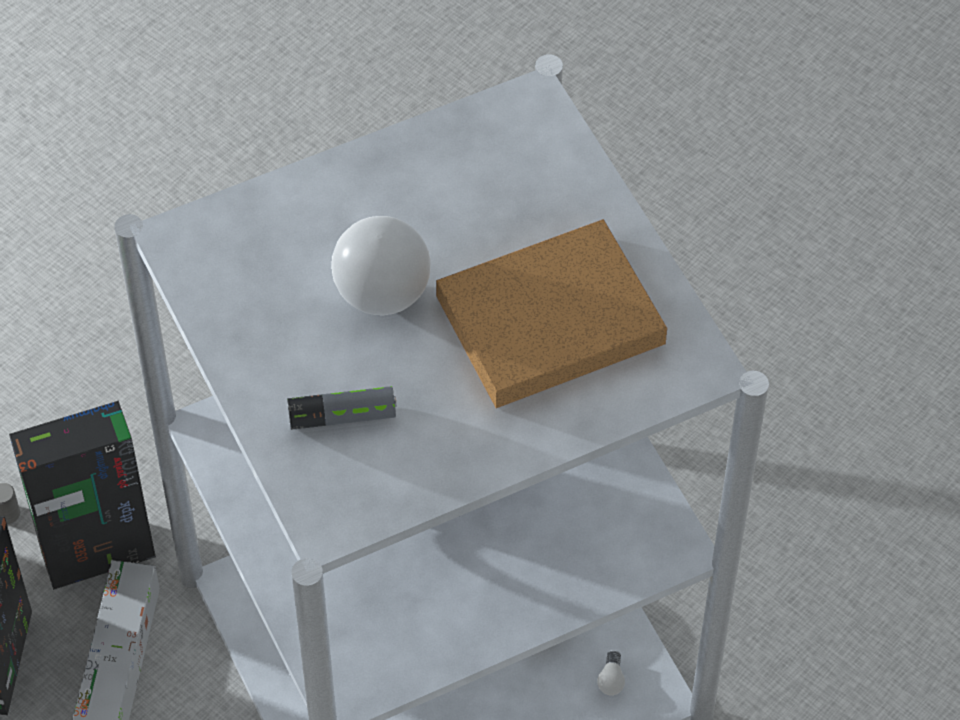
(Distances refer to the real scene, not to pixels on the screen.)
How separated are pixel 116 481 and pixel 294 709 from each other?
0.238 m

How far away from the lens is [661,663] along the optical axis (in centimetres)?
226.4

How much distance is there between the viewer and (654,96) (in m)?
2.606

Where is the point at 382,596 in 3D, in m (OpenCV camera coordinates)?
(-0.072, 0.175, 2.017)

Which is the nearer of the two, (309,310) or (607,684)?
(309,310)

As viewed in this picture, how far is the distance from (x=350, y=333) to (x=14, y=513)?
0.603 meters

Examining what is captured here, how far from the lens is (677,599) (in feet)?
7.578

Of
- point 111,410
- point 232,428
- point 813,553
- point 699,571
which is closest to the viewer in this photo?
point 232,428

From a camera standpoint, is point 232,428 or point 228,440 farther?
point 228,440

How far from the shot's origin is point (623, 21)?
265.6 cm

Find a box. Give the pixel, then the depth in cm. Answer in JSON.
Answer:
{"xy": [550, 313], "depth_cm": 182.8}

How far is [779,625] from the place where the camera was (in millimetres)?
2296

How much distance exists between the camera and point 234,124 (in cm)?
258.6

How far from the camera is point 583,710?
2241 millimetres

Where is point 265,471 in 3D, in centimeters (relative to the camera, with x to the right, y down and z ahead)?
(-14.0, 7.3, 178.5)

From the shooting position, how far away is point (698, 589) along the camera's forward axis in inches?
91.14

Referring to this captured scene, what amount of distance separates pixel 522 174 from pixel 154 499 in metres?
0.598

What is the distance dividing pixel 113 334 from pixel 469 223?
65.1 centimetres
